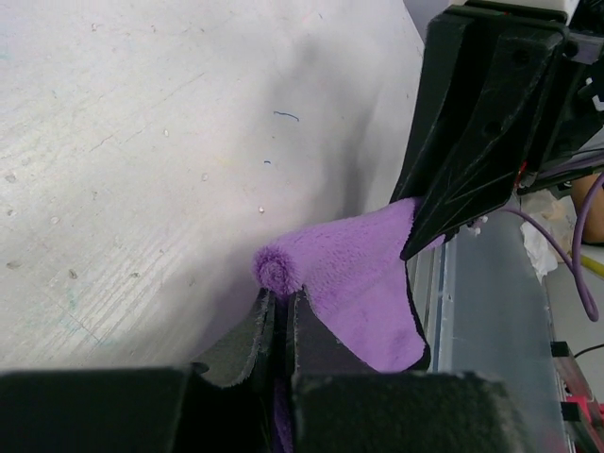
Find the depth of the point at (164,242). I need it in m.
0.144 m.

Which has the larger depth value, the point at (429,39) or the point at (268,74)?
That's the point at (268,74).

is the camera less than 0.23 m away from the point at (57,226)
yep

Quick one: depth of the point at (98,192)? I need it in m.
Depth: 0.129 m.

